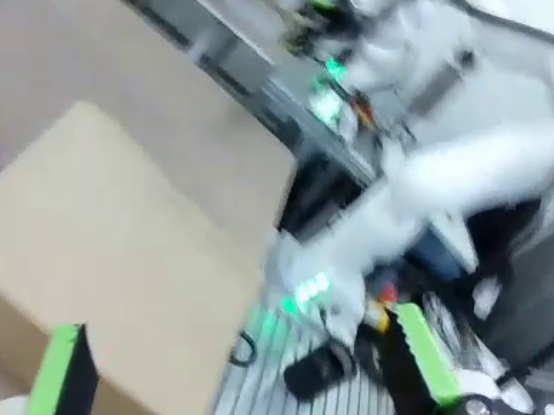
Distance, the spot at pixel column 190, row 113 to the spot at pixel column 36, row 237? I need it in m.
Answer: Roughly 0.562 m
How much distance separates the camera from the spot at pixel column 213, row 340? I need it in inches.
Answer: Roughly 19.1 in
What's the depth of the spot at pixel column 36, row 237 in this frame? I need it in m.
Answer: Roughly 0.391 m
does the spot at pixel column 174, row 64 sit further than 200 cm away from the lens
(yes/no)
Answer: No
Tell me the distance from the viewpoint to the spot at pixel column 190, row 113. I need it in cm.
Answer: Roughly 91.6 cm
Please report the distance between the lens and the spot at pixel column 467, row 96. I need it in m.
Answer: Roughly 2.935 m
